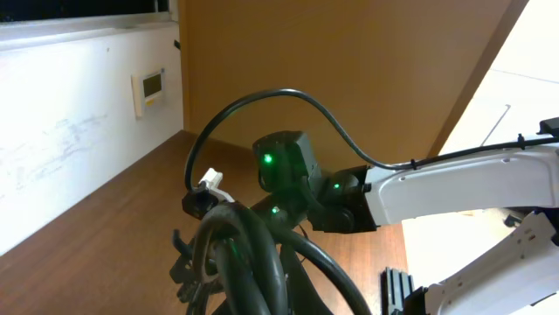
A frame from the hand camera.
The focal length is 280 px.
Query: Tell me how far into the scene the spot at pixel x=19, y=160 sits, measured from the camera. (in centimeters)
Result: roughly 52.8 cm
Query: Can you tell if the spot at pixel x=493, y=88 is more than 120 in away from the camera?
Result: no
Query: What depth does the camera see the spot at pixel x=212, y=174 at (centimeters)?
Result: roughly 38.6 cm
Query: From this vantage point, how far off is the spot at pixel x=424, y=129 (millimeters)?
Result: roughly 813 mm
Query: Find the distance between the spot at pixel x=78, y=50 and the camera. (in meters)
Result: roughly 0.579 m
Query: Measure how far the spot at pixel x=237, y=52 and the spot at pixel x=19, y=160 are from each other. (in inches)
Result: roughly 23.6 in
